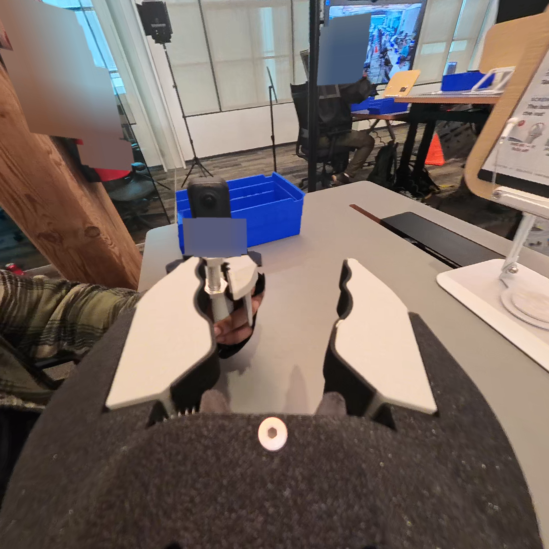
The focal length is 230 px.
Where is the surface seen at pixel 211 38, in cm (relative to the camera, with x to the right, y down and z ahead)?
(-103.5, -385.2, 376.3)

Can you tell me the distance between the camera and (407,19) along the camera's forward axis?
3.381m

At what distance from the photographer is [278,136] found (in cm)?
487.4

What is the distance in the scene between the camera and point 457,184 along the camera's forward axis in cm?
261.8

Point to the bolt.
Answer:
(211, 274)

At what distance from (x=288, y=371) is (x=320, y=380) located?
43 millimetres

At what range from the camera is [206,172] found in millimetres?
3792

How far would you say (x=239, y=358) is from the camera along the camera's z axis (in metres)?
0.329

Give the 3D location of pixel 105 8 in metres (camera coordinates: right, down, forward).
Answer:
(-2.221, -3.494, 3.025)

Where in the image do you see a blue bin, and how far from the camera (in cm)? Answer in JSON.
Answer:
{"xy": [261, 214], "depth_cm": 50.3}

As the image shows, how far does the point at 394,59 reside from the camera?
3631mm

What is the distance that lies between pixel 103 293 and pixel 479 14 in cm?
841.2

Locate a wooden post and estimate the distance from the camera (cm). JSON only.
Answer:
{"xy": [59, 208], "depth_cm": 59.1}

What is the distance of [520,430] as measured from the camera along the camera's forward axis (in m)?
0.236

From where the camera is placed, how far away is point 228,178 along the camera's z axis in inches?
141.70

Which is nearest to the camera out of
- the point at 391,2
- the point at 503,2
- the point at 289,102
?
the point at 503,2

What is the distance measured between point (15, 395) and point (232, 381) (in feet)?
0.793

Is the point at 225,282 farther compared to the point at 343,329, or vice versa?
the point at 225,282

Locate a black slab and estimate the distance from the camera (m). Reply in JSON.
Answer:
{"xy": [431, 234], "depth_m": 0.528}

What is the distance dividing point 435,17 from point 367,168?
4.204m

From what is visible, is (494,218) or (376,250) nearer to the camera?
(376,250)
